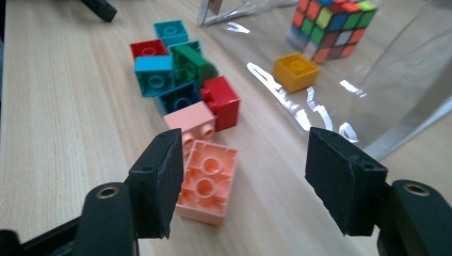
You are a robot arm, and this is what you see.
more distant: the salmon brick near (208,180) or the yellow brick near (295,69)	yellow brick
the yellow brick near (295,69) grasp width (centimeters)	3.9
